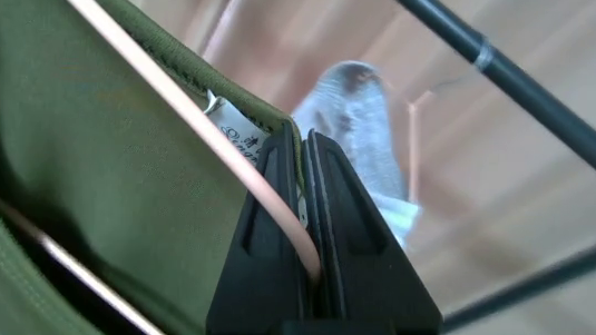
what depth is pixel (233, 45) at
A: 34 cm B: 70 cm
=> B
From where this photo was taken, how far away is pixel (296, 53)?
A: 31 cm B: 66 cm C: 14 cm
=> B
Can you tell how far pixel (400, 107) is from the camera?
A: 63 cm B: 138 cm C: 93 cm D: 204 cm
=> A
